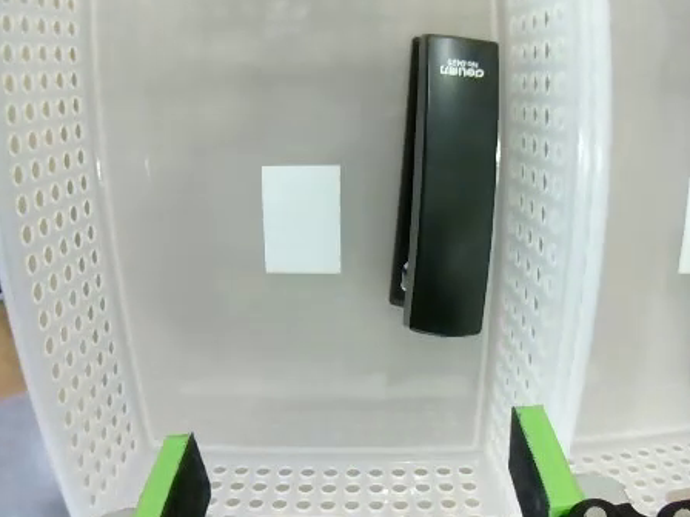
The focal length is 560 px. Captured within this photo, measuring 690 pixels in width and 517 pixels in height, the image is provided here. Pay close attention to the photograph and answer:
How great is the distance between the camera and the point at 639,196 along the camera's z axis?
24.3cm

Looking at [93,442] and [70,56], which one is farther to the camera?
[93,442]

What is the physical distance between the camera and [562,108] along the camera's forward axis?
0.175 metres

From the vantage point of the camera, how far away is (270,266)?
25.8cm

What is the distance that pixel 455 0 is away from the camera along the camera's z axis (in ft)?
0.723

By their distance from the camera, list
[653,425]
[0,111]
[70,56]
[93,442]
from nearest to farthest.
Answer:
[0,111] < [70,56] < [93,442] < [653,425]

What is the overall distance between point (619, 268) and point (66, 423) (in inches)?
10.65

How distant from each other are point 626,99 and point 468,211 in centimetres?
11.0

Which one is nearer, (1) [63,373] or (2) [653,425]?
(1) [63,373]

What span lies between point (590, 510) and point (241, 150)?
0.200m

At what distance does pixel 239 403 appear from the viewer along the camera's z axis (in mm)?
281

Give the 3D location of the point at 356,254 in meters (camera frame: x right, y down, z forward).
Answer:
(0.005, -0.002, 0.255)

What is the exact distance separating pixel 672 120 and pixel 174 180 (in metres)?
0.238

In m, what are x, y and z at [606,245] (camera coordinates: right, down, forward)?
(0.127, -0.007, 0.251)

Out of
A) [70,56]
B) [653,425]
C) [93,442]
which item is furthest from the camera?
[653,425]

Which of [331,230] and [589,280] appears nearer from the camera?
[589,280]

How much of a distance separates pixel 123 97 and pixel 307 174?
9.2 cm

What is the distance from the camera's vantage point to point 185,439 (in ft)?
0.428

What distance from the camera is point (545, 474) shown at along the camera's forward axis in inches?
4.41

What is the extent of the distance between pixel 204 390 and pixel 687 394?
27.3 centimetres

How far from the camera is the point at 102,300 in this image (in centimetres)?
25.2

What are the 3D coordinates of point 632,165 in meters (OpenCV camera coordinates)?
(0.136, -0.045, 0.239)

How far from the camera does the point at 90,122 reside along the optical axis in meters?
0.233
